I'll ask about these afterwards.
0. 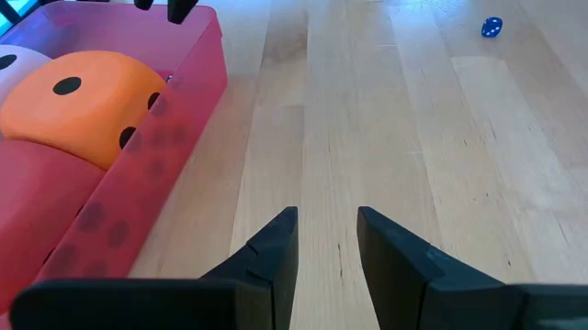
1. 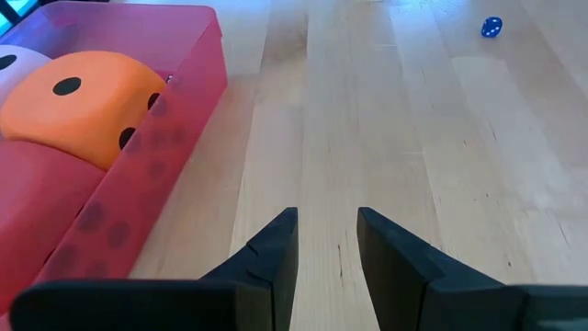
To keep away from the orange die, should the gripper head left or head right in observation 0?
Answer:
right
